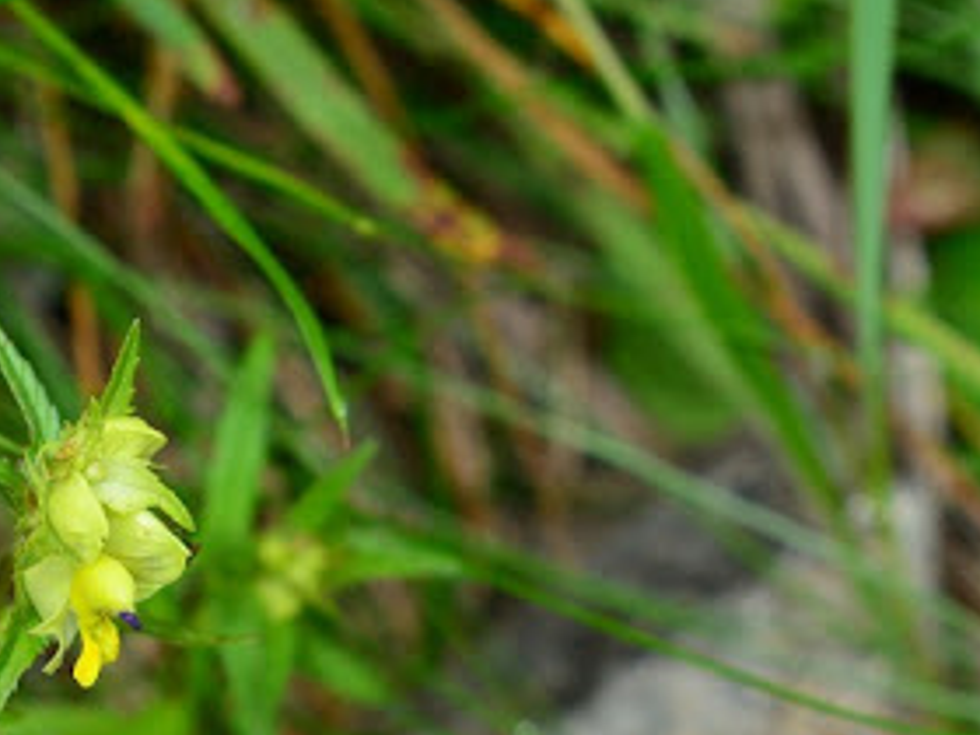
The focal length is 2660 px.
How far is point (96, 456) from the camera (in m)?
0.231
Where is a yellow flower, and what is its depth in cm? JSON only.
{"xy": [96, 533], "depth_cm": 22.6}
